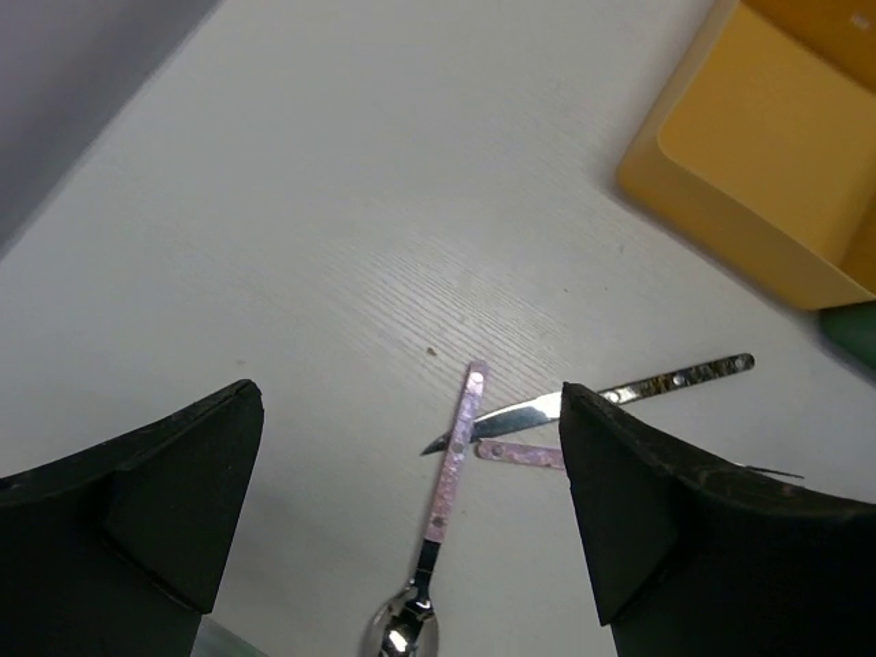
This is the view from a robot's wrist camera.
**Question:** Side of the pink spoon at 452,479 with respect to the end effector: left or right?
**Answer:** Right

